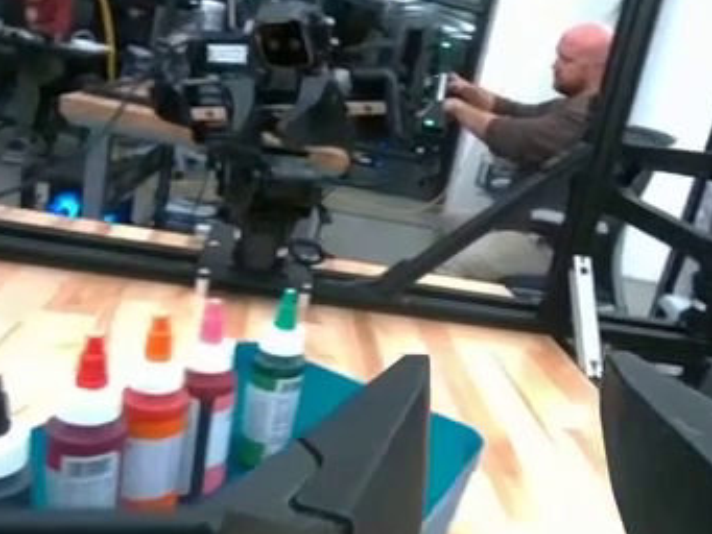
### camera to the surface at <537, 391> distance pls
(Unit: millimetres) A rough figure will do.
669 millimeters

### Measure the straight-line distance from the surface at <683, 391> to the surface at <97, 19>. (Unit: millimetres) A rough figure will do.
4512 millimeters

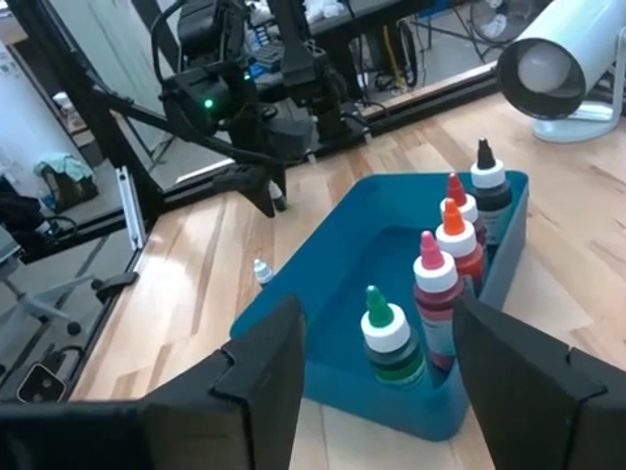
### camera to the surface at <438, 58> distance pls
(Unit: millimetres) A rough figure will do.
3526 millimeters

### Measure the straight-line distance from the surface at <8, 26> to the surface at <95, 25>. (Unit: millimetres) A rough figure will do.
786 millimeters

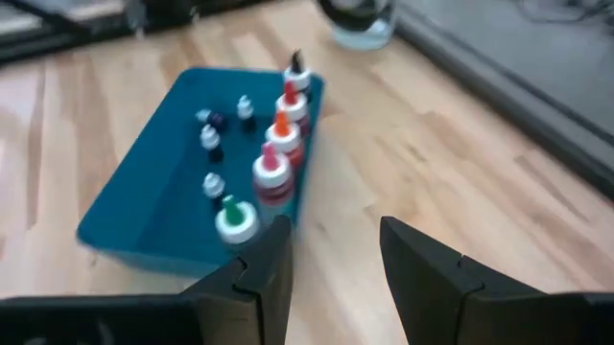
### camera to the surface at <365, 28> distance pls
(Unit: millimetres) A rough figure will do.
483 millimeters

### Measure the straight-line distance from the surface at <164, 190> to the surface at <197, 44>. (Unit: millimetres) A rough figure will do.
334 millimeters

